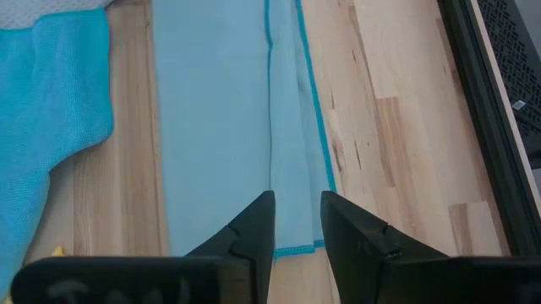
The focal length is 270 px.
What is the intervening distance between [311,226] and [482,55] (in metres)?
0.244

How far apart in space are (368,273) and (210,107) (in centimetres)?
24.0

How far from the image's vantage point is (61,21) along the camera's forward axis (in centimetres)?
27.8

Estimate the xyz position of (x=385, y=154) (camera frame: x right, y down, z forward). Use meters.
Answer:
(0.113, 0.001, 0.271)

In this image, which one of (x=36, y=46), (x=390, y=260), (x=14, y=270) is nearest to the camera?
(x=390, y=260)

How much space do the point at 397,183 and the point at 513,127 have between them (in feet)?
0.432

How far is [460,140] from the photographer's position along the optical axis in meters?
0.276

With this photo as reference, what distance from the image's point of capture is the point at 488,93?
0.881ft

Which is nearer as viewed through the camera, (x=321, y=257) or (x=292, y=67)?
(x=321, y=257)

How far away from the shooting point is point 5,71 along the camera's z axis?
0.274 m

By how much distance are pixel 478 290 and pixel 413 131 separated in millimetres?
271

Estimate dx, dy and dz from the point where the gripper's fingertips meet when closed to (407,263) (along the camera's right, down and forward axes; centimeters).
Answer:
(1.5, 0.2, -5.7)

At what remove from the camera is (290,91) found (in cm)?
28.1

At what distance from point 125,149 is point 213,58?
127 mm

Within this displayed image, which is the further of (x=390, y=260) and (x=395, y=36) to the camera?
(x=395, y=36)

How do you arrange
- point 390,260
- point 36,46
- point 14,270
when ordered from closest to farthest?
1. point 390,260
2. point 14,270
3. point 36,46

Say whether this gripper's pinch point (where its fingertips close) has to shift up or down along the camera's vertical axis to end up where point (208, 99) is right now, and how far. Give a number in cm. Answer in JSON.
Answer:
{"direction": "up", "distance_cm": 7.4}

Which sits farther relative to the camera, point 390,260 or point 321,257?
point 321,257

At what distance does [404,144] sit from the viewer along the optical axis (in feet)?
0.899

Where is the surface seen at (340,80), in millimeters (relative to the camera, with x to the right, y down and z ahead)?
(71, -76, 286)

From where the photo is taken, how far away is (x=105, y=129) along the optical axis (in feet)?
0.858

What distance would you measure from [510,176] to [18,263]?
44.5cm

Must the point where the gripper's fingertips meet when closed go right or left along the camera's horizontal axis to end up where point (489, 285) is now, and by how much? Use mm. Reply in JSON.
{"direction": "right", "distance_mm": 18}

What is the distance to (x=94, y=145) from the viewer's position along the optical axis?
0.266 metres

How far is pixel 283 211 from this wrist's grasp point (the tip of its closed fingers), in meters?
0.153

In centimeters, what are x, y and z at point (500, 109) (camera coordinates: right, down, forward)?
(22.2, -4.3, 26.4)

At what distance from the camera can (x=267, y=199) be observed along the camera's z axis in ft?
0.315
